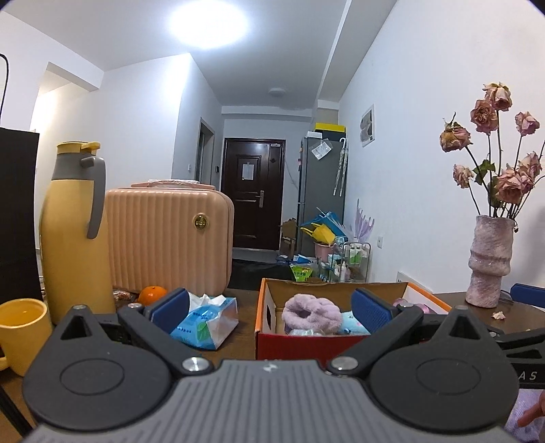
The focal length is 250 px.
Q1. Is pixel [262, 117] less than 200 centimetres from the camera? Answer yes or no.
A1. No.

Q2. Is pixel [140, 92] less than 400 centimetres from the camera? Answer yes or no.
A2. Yes.

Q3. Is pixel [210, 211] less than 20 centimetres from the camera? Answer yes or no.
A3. No.

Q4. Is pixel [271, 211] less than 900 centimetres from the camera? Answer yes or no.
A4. Yes.

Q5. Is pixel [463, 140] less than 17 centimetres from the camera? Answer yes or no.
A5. No.

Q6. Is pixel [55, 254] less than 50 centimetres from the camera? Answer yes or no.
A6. Yes.

